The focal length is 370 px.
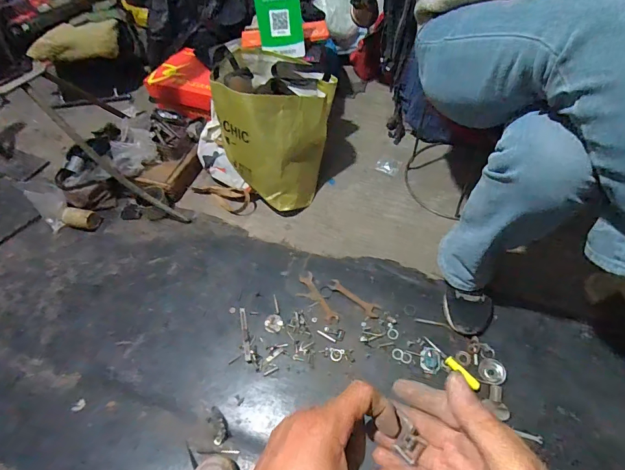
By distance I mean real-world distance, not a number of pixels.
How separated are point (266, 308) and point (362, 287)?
0.684 feet

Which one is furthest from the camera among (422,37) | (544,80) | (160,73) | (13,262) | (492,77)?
(160,73)

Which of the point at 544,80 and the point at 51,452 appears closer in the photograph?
the point at 544,80

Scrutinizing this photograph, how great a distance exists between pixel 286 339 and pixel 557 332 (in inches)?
21.09

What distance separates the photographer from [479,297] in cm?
74.0

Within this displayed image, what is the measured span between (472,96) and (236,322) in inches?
23.22

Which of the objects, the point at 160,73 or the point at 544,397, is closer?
the point at 544,397

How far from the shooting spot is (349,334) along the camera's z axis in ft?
2.44

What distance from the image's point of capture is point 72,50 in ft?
3.54

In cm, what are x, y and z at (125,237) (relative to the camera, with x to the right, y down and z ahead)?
(-45.0, 0.5, 89.7)

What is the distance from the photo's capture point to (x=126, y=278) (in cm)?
84.8

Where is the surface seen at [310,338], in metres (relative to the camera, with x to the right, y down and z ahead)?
(-0.004, 0.205, 0.739)

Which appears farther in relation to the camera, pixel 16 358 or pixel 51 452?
pixel 16 358

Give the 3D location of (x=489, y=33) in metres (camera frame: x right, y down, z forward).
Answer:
(0.221, -0.252, 0.467)

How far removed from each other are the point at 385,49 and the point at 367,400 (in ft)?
2.91

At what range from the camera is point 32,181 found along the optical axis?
3.388 feet

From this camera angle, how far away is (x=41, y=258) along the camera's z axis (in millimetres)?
859

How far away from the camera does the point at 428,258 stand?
839mm

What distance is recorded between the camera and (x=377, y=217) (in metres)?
0.93

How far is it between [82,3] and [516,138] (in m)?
1.21

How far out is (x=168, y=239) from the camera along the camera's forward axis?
0.90 m

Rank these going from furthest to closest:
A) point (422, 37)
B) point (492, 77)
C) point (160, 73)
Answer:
point (160, 73) > point (422, 37) > point (492, 77)

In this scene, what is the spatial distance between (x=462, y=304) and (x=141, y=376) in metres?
0.64
